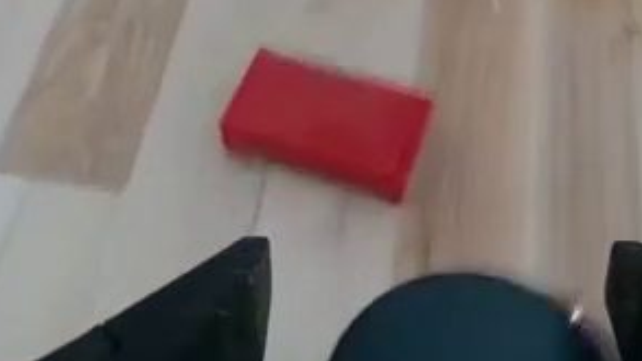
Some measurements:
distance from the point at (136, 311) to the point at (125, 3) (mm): 212
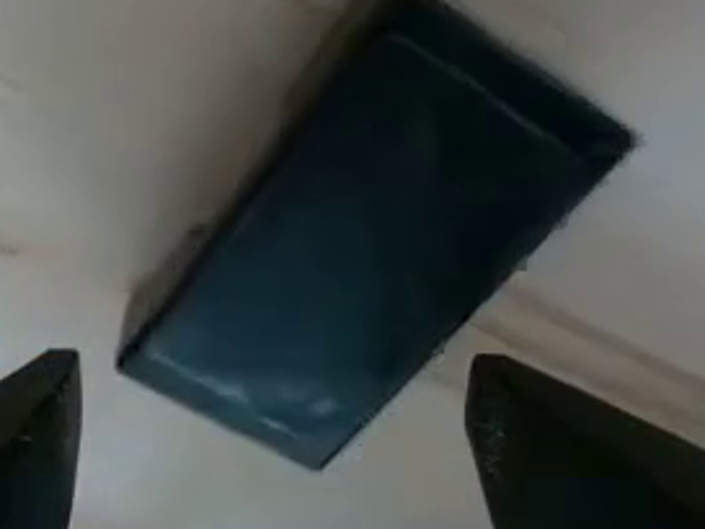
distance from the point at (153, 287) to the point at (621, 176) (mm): 66
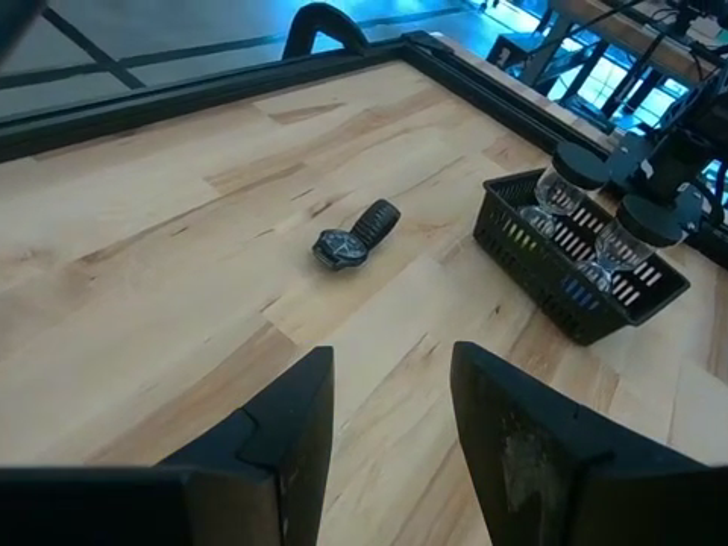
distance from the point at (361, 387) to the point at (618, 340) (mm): 242
